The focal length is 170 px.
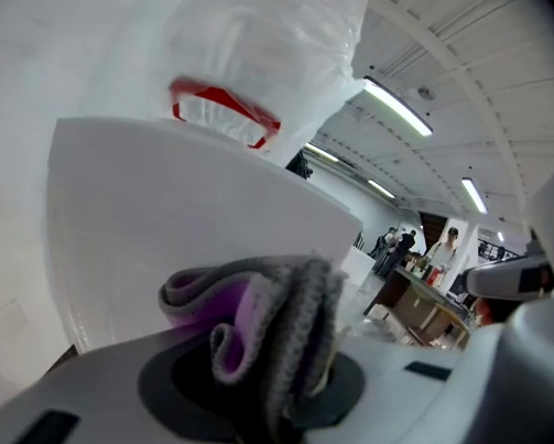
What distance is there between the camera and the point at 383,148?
3392mm

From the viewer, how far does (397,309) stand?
1822 millimetres

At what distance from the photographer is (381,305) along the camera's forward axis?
1.851 metres

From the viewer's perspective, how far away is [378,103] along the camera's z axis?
87.59 inches

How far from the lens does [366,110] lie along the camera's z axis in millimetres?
2551

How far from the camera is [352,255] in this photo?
9.676 ft
